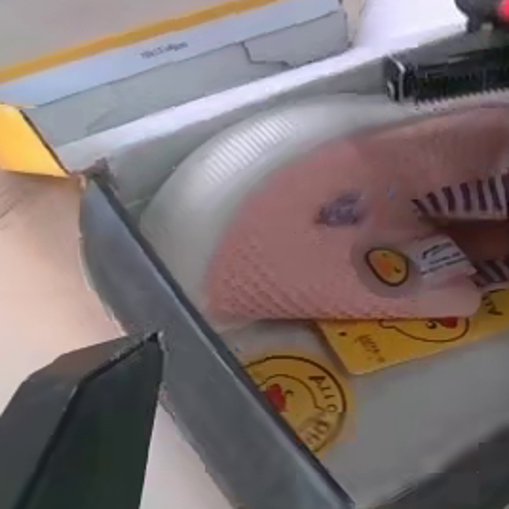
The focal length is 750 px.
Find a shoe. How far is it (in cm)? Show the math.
Pixel: (339, 207)
Edges: (325, 98), (335, 318)
Span in the image = √((335 − 325)² + (318 − 98)²) = 220 px
Real span ≈ 6.9 cm
Distance from the camera = focal length × real span ÷ span in the image = 750 × 6.9 ÷ 220 = 23.5 cm
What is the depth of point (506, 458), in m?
0.184
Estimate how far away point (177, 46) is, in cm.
28.5
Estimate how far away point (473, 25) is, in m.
0.193
